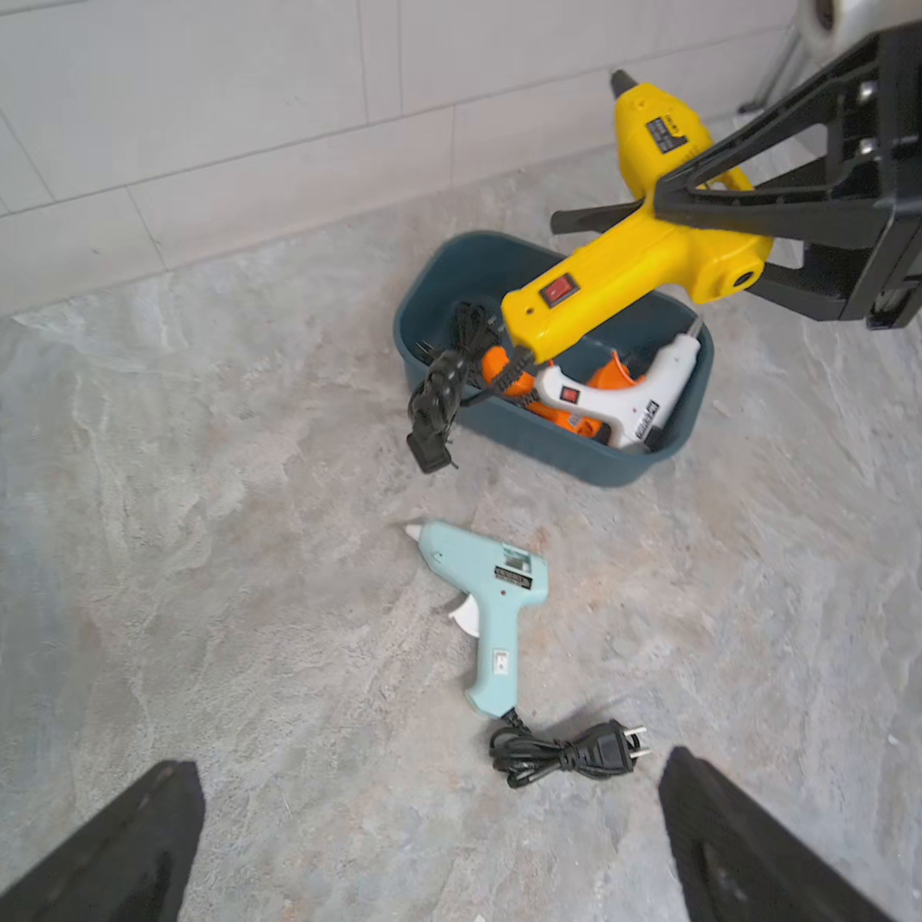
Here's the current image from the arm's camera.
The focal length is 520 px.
In the frame, is the white glue gun at <638, 408> right or left of the jaws?
(a) right (b) left
a

which direction does the white glue gun at <638, 408> need to be dragged to reach the pale blue glue gun at <499, 574>, right or left?
(a) right (b) left
b

Advancing 10 centimetres: do the gripper fingertips pass the white glue gun at <638, 408>?
(a) No (b) Yes
a

In the direction the gripper is pointing, would moving 42 centimetres leave the fingertips short of the pale blue glue gun at <499, 574>?
(a) Yes (b) No
b

